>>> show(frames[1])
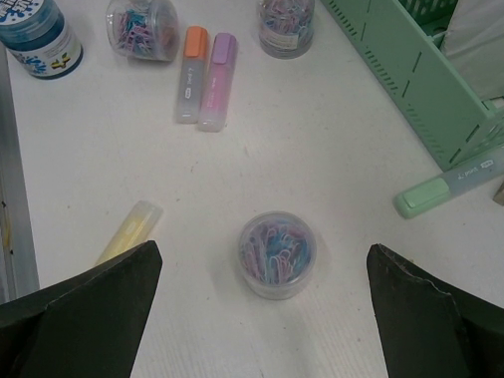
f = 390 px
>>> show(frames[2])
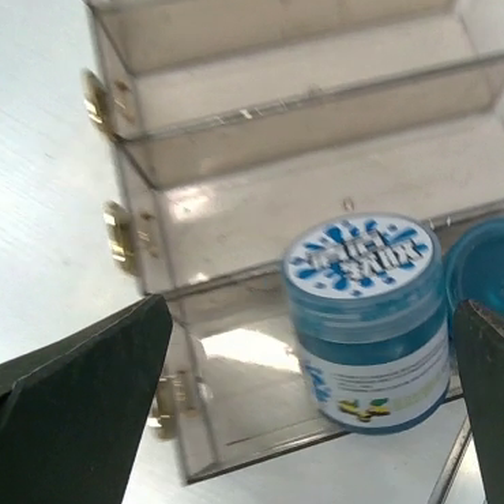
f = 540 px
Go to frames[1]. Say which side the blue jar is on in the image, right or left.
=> left
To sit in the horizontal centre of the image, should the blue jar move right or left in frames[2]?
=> left
